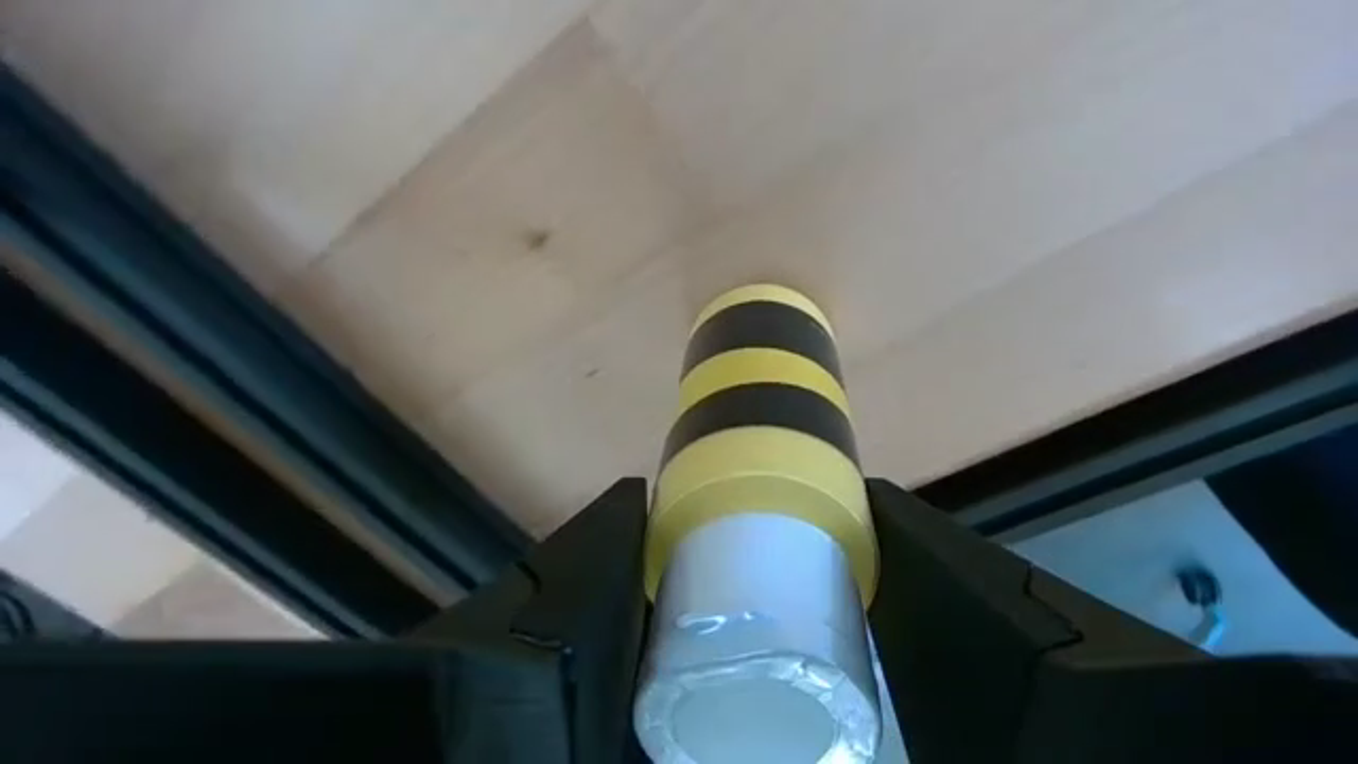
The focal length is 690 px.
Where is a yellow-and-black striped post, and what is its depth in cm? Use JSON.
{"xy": [760, 455], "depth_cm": 8.8}
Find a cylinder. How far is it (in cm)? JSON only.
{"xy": [756, 688], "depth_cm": 6.7}
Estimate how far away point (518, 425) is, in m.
0.19
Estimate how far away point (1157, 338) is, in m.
0.16
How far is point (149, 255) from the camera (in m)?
0.16
